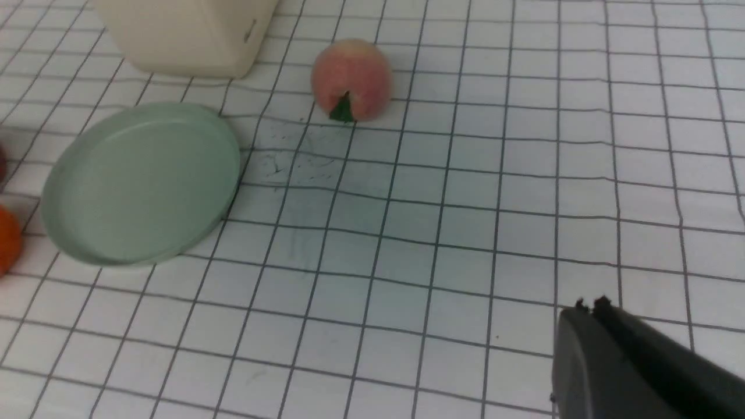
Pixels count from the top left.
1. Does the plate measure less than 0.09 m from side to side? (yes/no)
no
